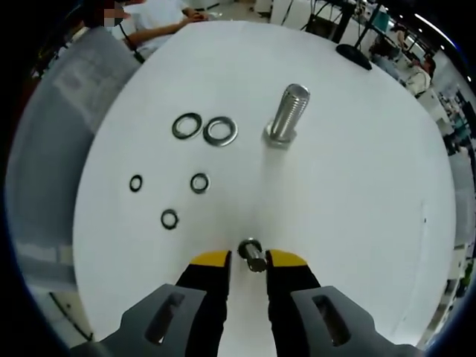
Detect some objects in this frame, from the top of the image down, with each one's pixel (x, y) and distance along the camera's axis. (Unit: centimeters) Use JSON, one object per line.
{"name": "metal washer", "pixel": [198, 119], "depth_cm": 15.7}
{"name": "large metal bolt", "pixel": [280, 132], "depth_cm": 13.3}
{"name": "metal washer", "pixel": [216, 142], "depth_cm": 15.0}

